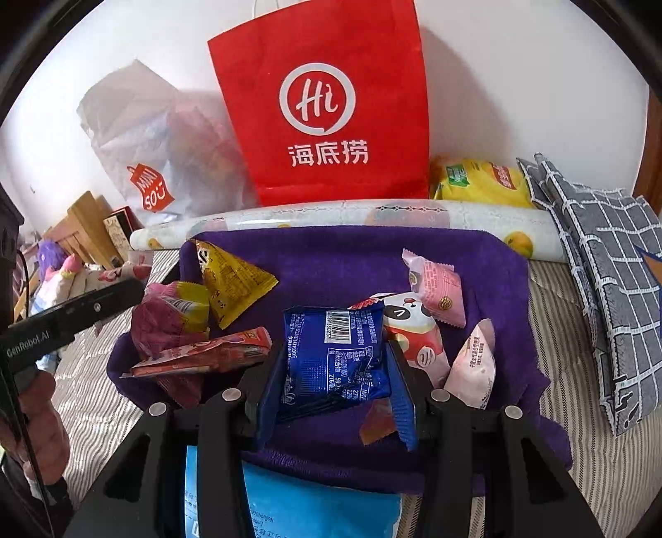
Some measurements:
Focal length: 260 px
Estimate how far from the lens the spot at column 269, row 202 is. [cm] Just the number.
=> 33.0
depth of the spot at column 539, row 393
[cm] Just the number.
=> 9.8
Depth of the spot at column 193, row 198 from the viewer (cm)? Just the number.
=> 30.8
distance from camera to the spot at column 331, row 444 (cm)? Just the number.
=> 13.8
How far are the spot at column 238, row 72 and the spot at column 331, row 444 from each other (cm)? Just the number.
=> 35.4
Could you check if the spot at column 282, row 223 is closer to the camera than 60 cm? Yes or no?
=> Yes.
